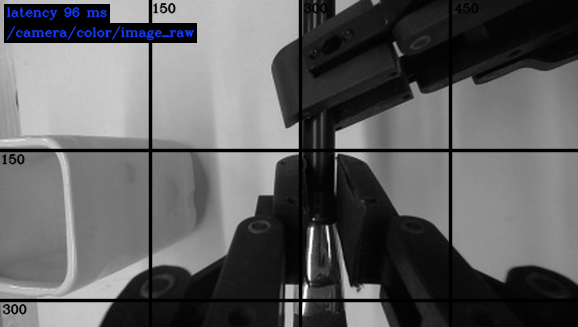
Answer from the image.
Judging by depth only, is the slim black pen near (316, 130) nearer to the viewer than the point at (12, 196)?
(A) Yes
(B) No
(A)
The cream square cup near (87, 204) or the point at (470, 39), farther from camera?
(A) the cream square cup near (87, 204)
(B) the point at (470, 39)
(A)
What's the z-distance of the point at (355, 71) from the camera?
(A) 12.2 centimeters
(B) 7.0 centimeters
(B)
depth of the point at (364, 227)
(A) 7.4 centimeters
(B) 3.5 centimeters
(A)
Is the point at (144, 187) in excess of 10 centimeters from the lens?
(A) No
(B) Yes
(B)
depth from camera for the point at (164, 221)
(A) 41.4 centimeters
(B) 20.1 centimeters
(B)
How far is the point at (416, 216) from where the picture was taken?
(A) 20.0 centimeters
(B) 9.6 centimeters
(A)
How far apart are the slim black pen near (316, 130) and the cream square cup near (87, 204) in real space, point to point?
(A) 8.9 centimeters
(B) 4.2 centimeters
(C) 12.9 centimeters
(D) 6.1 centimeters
(C)
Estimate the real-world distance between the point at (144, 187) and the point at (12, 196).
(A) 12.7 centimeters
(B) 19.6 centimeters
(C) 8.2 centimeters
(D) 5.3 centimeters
(C)
